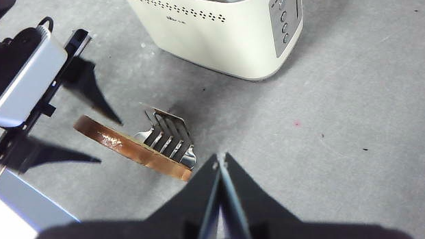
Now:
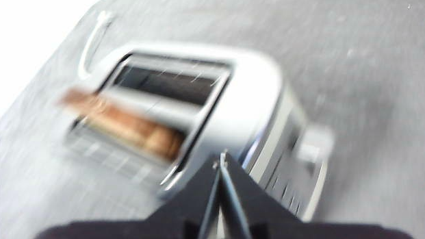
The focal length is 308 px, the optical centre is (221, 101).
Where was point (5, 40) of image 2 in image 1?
out of view
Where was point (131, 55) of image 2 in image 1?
out of view
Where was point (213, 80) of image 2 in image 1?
out of view
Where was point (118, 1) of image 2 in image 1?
out of view
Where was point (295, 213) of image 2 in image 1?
[284, 39]
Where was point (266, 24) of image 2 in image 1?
out of view
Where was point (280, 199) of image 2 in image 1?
[280, 17]
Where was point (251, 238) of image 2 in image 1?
on the gripper
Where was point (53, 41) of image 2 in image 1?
out of view
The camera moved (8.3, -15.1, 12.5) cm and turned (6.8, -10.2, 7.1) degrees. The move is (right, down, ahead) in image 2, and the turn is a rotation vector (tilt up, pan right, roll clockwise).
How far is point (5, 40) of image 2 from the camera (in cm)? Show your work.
Same point in image 1: out of view, so can't triangulate
Estimated depth ≈ 83.4 cm
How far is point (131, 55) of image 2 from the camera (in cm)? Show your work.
Same point in image 1: out of view, so can't triangulate
Estimated depth ≈ 33.9 cm
